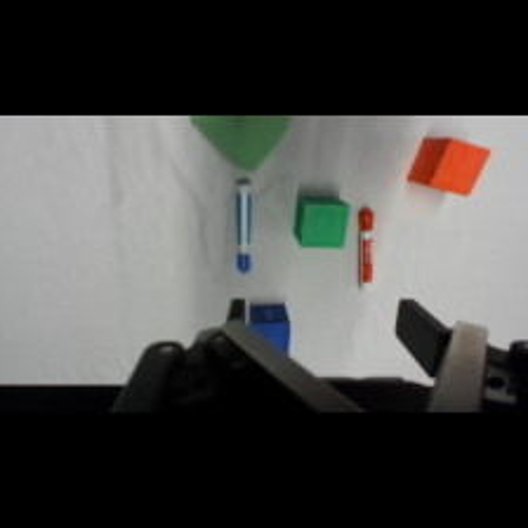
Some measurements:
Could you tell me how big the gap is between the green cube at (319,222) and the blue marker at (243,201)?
5.7 cm.
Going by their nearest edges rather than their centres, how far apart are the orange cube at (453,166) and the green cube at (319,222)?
9.0 cm.
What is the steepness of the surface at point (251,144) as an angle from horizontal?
41 deg.
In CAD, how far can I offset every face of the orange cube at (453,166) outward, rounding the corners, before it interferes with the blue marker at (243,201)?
20.0 cm.
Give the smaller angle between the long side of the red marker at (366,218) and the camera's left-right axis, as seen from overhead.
83 deg.
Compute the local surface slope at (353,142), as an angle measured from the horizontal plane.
0 deg.
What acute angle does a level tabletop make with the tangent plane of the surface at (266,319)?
90 deg.
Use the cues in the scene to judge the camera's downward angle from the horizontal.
69 deg.
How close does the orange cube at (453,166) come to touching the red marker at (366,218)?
5.5 cm.
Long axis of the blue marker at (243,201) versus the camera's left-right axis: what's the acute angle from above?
88 deg.
